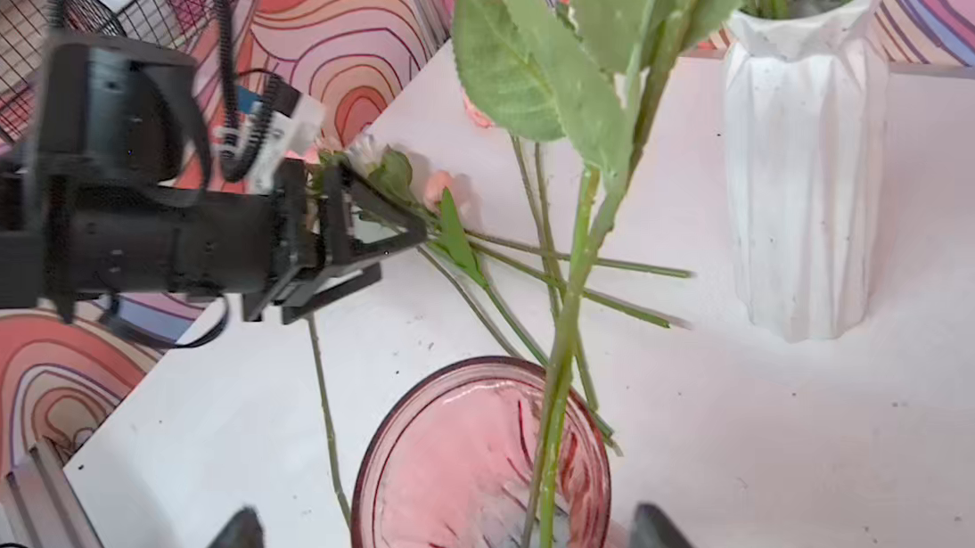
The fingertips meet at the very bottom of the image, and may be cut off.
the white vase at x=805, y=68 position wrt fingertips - right 18 cm / up 1 cm / forward 22 cm
